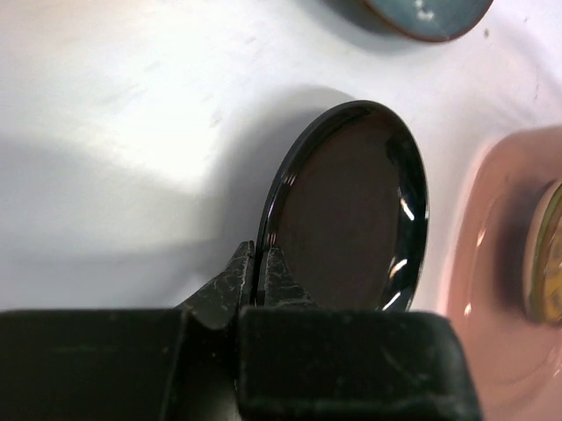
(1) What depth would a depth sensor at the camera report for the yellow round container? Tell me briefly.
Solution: Looking through the camera, the yellow round container is about 30.4 centimetres away.
